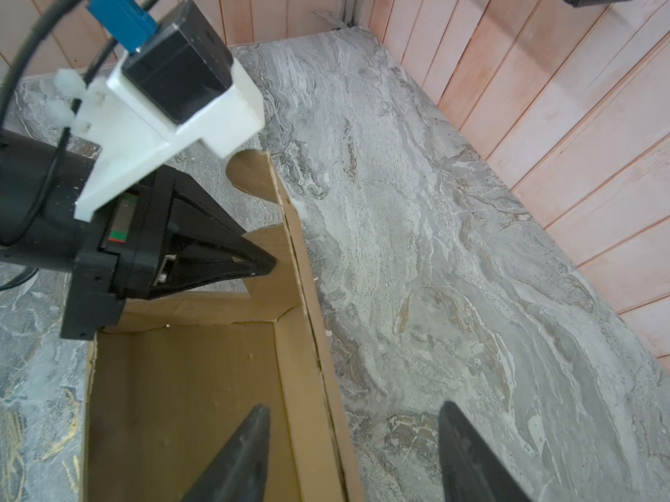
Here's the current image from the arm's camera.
Prompt: Depth of the spot at pixel (471, 434) from the viewer? In inches, please. Number only.
Response: 3.0

Prompt: Let me check the distance from the spot at pixel (34, 452) to the spot at pixel (265, 48). In inches, please. Number only.
Response: 23.0

Prompt: the depth at the spot at pixel (265, 48)? In inches, please. Number only.
Response: 21.8

Prompt: Which lies at a shorter distance from the camera: the spot at pixel (511, 187) or the spot at pixel (64, 356)?
Response: spot at pixel (64, 356)

Prompt: Which is farther from the spot the photo was taken from, the spot at pixel (34, 452) or the spot at pixel (217, 240)?
Response: spot at pixel (34, 452)

Prompt: How far away from the viewer does the spot at pixel (110, 85) sit? In inches, please. Number only.
Response: 4.7

